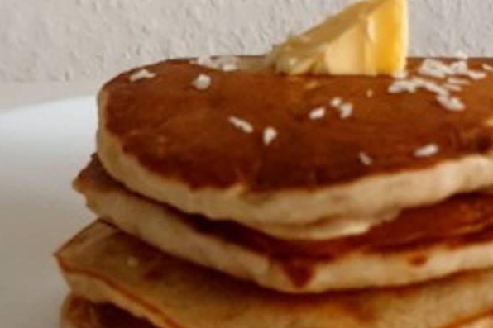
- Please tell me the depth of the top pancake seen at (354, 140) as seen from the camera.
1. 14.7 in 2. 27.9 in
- 1
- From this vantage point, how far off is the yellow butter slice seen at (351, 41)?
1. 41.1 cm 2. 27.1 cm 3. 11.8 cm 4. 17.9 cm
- 1
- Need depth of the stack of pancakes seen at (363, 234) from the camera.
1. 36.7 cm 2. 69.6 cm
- 1
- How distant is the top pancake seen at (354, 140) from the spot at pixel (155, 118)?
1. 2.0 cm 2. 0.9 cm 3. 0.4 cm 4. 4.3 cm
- 4
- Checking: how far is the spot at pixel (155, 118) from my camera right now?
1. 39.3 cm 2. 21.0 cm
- 1
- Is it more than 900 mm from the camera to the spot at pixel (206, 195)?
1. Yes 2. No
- 2
